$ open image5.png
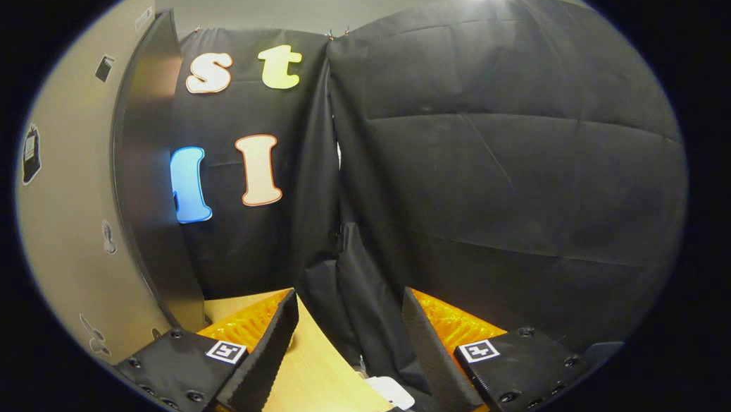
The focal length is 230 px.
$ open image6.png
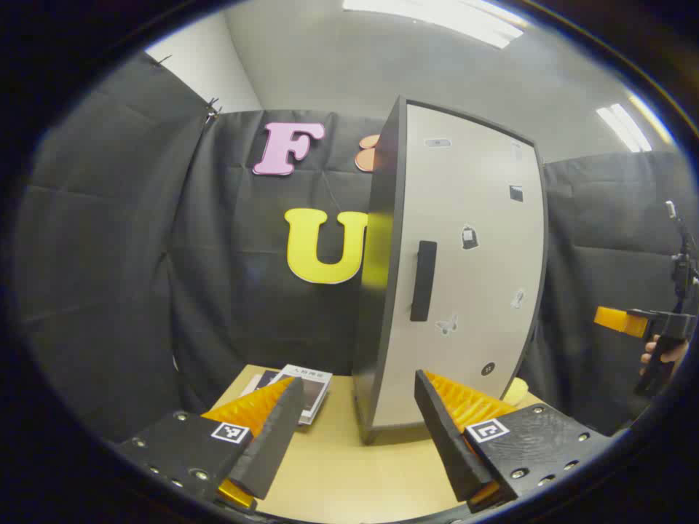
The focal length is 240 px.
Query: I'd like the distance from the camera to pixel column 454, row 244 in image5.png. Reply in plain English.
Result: The depth is 0.559 meters.
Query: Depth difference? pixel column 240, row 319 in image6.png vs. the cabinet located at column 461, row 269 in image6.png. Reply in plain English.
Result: My estimate is 0.489 meters.
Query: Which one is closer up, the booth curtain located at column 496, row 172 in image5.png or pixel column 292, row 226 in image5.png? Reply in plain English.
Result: The booth curtain located at column 496, row 172 in image5.png is the nearer one.
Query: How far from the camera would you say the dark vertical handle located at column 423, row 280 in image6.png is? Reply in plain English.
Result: It's 0.409 meters away.
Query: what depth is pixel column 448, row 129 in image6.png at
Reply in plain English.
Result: Pixel column 448, row 129 in image6.png sits about 0.418 meters away.
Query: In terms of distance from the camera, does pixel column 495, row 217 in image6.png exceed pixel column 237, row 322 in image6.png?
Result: no
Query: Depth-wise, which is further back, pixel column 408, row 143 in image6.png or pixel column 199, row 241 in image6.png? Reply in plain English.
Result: It's pixel column 199, row 241 in image6.png.
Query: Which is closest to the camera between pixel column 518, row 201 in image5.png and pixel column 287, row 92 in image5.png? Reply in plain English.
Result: Pretty sure it's pixel column 518, row 201 in image5.png.
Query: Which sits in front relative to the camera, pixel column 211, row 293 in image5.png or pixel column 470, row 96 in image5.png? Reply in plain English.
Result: Pretty sure it's pixel column 470, row 96 in image5.png.
